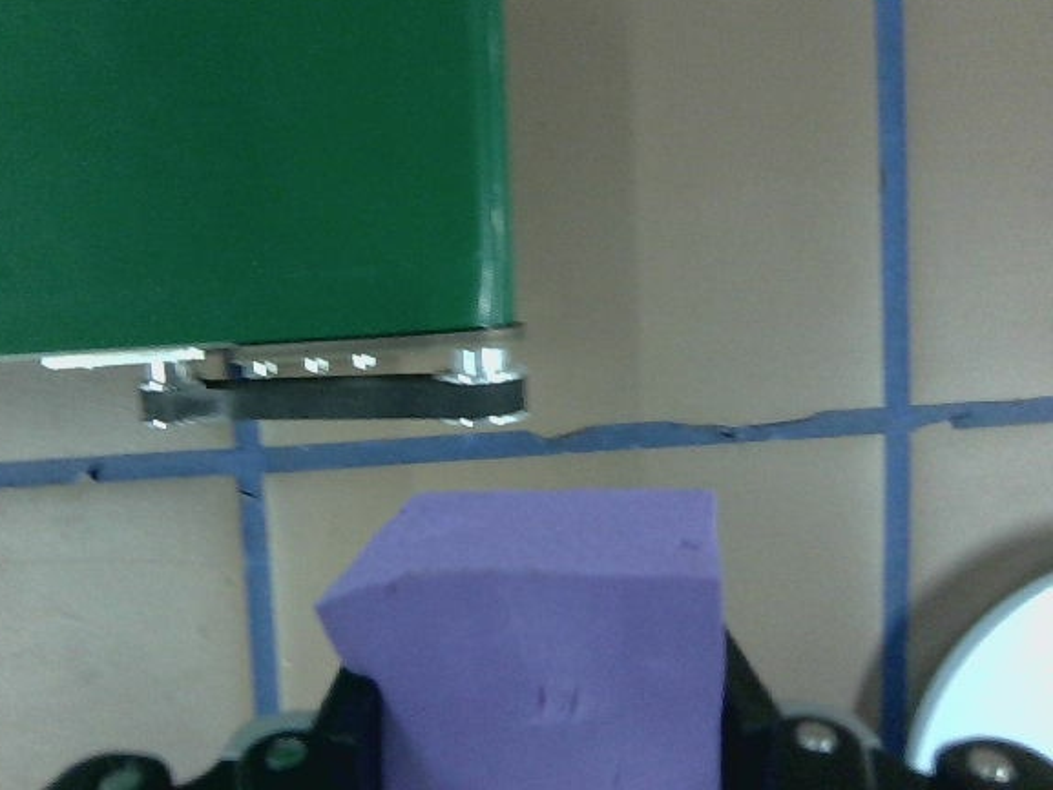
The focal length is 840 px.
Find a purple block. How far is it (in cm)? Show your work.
Location: (535, 634)
Opposite edges: (333, 640), (723, 640)
Span in pixels = 723 - 333 = 390 px
Actual span ≈ 5.9 cm
Distance from the camera = focal length · actual span / span in pixels = 840 · 5.9 / 390 = 12.7 cm
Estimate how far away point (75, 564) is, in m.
0.318
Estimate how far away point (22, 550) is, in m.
0.317
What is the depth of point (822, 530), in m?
0.317
